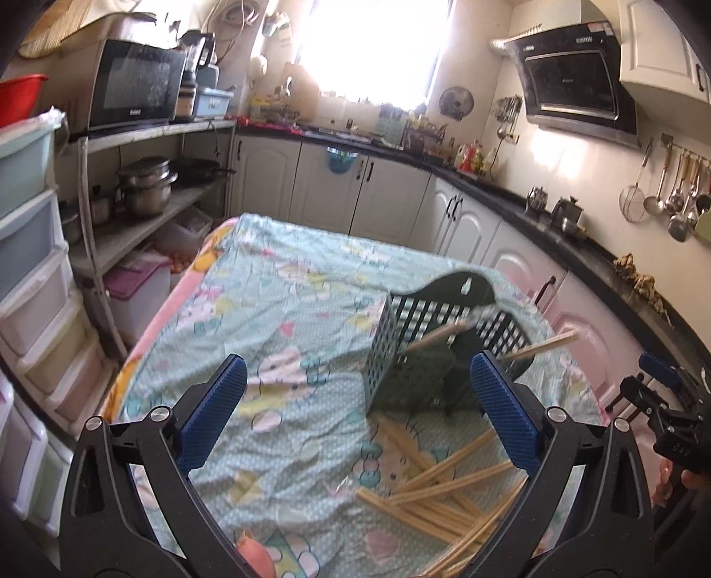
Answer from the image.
Is the surface at (489, 144) less than 1 m away from where the picture was taken?
[A] No [B] Yes
[A] No
How long would a straight line from the surface at (489, 144) to the surface at (509, 178) be?
[A] 0.78 m [B] 0.45 m [C] 1.34 m [D] 2.32 m
[B] 0.45 m
Depth ordering question: the surface at (372, 124) in front of the surface at (146, 391) relative to the camera?
[A] Yes [B] No
[B] No
From the camera's point of view, is the surface at (264, 112) more than 0.9 m away?
[A] Yes [B] No
[A] Yes
Find the distance between the surface at (437, 62) and the camera.
[A] 1.61 m [B] 0.43 m [C] 0.83 m
[A] 1.61 m
Please compute the straight-line distance between the surface at (437, 62) and the surface at (372, 124).
[A] 0.81 m [B] 1.19 m
[A] 0.81 m
Which sits closer to the camera, the surface at (137, 322) or the surface at (509, 178), in this frame?
[A] the surface at (137, 322) [B] the surface at (509, 178)
[A] the surface at (137, 322)
